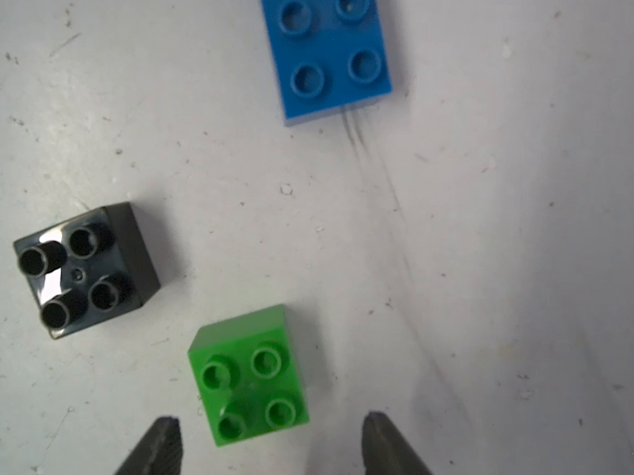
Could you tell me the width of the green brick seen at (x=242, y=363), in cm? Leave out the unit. 3
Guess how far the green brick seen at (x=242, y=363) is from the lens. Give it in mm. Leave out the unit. 116
